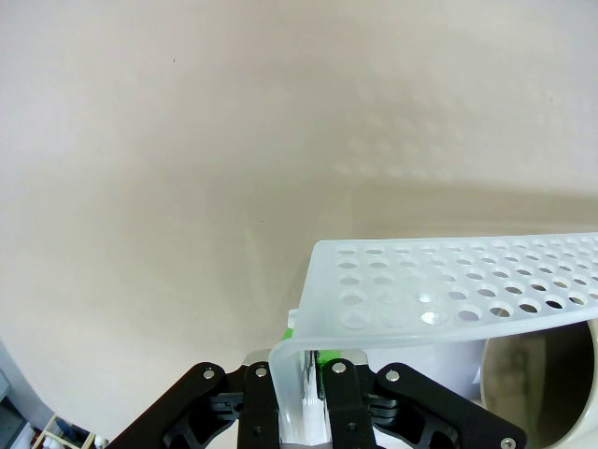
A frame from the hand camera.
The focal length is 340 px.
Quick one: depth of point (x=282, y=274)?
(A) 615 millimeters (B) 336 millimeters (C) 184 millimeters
C

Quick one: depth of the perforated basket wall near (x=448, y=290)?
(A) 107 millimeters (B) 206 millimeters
A

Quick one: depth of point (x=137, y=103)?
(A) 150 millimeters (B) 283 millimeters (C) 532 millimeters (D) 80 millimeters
A

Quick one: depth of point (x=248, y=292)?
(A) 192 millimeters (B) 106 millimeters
A

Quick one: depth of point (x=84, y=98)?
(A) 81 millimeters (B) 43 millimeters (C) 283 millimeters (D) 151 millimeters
D

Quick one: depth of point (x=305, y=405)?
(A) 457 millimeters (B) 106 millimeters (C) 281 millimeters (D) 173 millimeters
B

